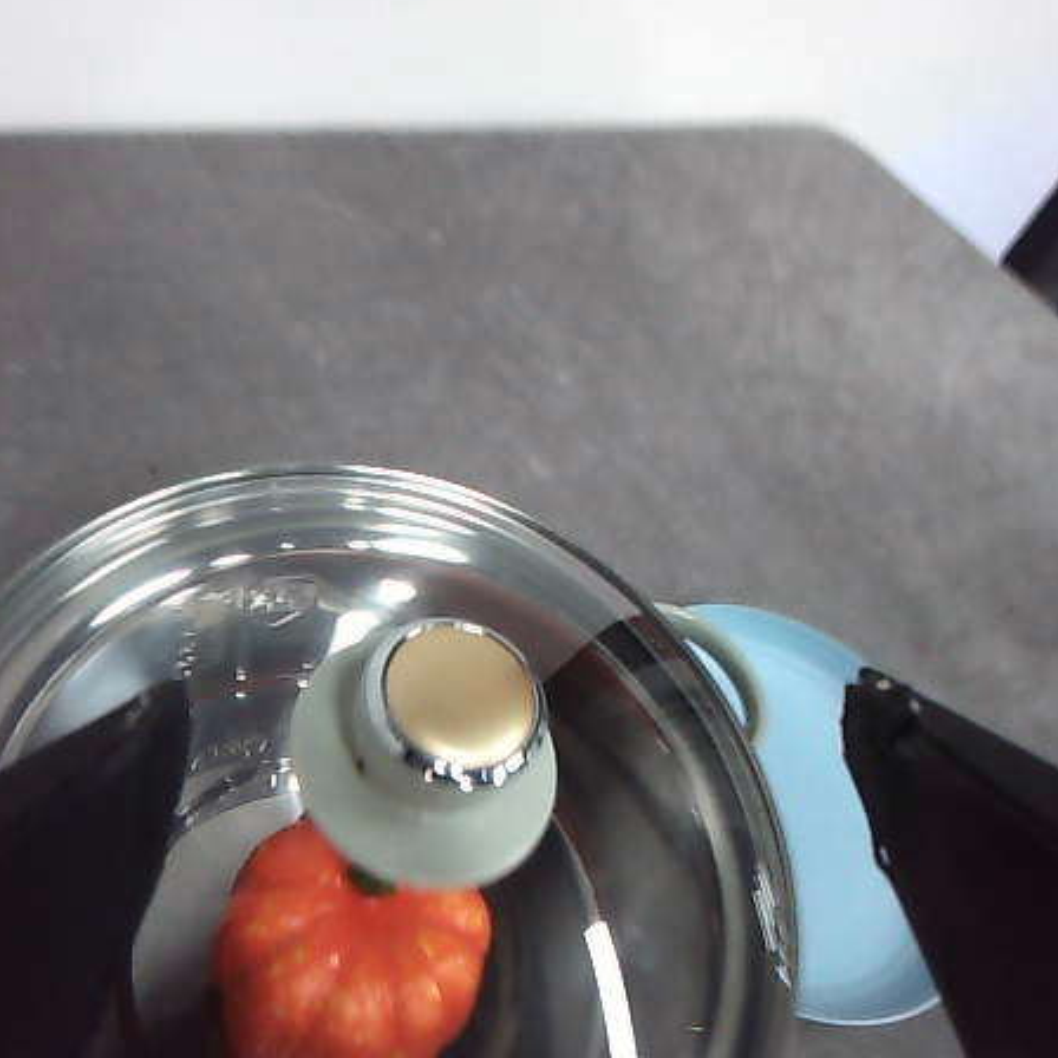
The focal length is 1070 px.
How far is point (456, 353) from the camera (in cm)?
66.7
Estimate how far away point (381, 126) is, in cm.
83.1
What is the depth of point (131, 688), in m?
0.332
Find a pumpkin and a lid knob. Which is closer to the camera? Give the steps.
Pumpkin: at (350, 964), depth ≈ 29.4 cm
Lid knob: at (435, 740), depth ≈ 25.0 cm
Compare the depths: 25.0 < 29.4
Closer: lid knob
